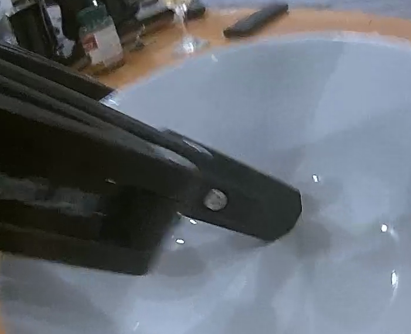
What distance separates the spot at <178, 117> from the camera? about 136 millimeters
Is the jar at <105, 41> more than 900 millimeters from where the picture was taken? no
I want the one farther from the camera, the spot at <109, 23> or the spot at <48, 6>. the spot at <48, 6>
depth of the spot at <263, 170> about 141 millimeters
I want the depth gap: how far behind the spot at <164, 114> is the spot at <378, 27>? about 290 millimeters
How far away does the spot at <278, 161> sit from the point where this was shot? about 139 millimeters
